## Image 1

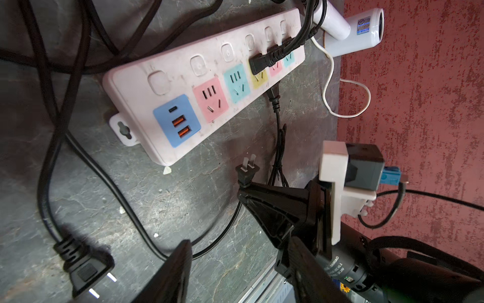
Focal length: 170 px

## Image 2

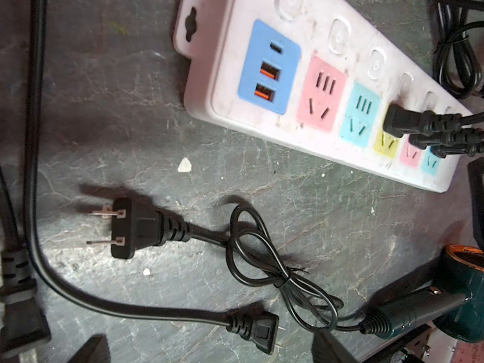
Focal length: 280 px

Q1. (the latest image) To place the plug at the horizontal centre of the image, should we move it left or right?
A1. right

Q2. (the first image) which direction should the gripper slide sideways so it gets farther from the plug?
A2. right

